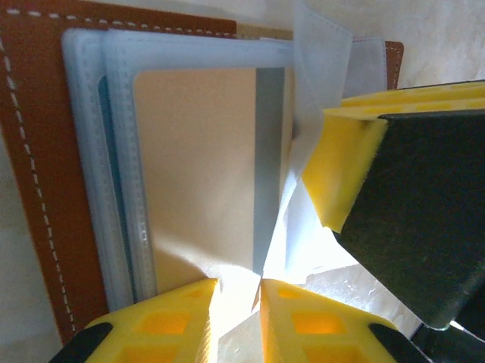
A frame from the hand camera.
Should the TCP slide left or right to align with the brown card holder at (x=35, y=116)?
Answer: Left
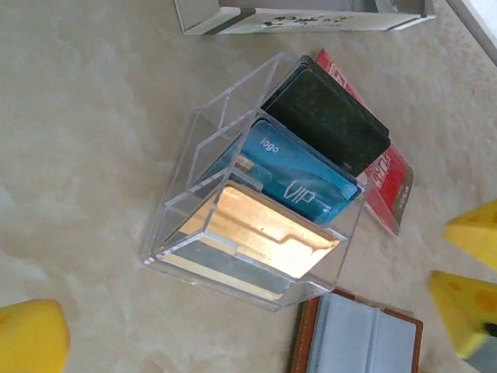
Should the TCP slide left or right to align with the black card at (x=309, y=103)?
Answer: Right
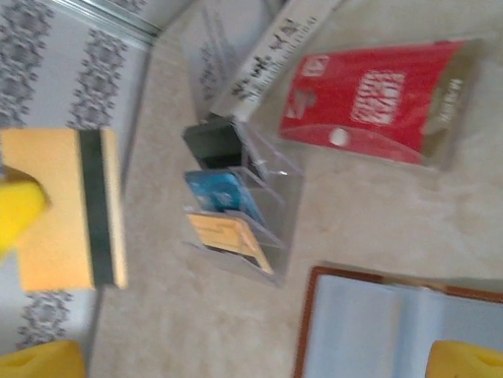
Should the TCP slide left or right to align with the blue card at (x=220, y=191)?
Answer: Left
